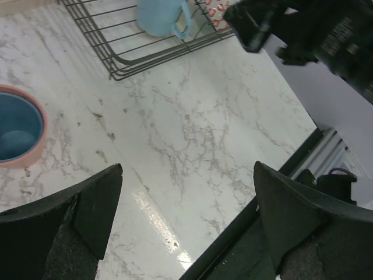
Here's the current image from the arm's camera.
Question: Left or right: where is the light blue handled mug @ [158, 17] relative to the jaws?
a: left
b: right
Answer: a

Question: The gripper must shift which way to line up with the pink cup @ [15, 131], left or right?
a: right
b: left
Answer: b

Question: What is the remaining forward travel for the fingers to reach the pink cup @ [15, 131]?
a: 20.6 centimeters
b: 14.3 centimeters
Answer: b

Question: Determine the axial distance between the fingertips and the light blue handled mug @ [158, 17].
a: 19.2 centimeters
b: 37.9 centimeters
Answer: b

